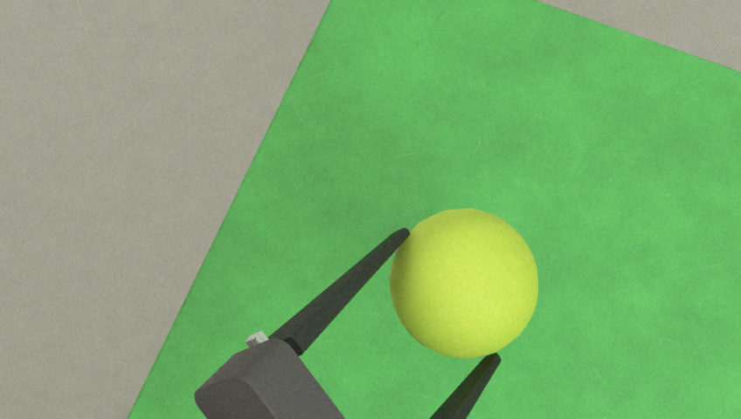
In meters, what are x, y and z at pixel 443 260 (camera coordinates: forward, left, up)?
(0.636, -0.037, -0.026)

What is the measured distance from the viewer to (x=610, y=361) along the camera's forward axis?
0.784 m

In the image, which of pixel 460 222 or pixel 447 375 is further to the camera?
pixel 447 375

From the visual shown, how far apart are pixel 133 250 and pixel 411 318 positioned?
1.107 metres

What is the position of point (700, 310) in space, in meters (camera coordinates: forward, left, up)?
(0.796, -0.209, -0.064)

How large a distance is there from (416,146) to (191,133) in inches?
38.26

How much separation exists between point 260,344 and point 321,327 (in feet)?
0.102

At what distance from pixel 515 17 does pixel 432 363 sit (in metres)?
0.255

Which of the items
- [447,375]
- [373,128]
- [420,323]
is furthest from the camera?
[373,128]

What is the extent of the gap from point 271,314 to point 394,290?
0.159 meters

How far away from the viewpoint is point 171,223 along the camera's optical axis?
1.715 metres

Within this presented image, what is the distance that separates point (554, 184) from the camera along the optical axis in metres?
0.827

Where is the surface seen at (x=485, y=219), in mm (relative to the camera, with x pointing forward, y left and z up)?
(654, -60, -5)

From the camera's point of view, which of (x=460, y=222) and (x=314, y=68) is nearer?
(x=460, y=222)

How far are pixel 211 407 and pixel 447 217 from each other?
0.537 ft

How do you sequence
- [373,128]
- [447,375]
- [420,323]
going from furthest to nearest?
[373,128]
[447,375]
[420,323]

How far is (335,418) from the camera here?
0.568 metres

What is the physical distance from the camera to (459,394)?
2.135 ft

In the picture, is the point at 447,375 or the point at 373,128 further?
the point at 373,128

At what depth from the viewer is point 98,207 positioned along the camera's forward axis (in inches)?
67.88

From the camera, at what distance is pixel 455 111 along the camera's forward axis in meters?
0.847

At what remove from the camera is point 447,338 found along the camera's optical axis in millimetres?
643

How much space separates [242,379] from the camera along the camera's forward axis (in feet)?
1.796
